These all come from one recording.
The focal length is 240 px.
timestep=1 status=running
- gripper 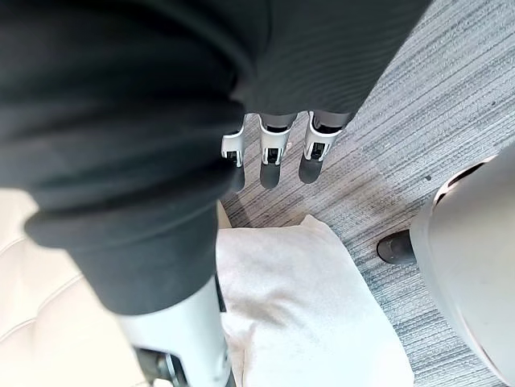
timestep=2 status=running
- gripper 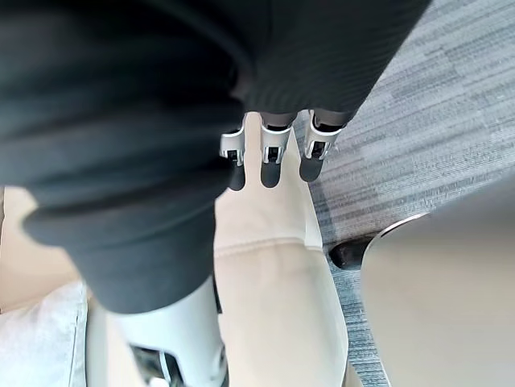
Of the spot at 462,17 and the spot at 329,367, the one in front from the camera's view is the spot at 329,367.
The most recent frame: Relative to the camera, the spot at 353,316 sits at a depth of 55.6 centimeters.
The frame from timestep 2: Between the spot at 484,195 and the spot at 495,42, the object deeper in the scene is the spot at 495,42.
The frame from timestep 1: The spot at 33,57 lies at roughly 3.7 centimeters from the camera.
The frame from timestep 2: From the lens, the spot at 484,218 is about 14.9 centimeters away.
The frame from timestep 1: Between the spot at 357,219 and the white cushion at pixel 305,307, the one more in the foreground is the white cushion at pixel 305,307.
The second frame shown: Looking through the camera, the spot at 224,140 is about 13.7 centimeters away.
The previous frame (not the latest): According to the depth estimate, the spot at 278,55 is 6.2 centimeters from the camera.
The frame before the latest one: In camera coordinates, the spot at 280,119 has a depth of 14.1 centimeters.
